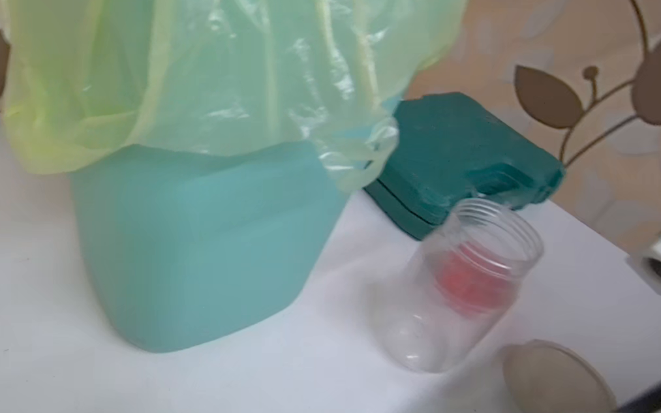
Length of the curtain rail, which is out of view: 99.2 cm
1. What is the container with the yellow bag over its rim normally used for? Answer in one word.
Trash
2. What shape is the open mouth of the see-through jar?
The jar's mouth is round.
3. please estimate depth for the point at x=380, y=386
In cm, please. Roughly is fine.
Maybe 37 centimeters.
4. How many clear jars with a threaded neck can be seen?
One
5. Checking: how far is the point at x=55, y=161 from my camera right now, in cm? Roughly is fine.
19 centimeters from the camera.
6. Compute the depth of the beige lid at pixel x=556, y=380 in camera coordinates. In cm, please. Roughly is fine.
The beige lid at pixel x=556, y=380 sits about 42 centimeters away.
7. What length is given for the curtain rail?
99.2 cm
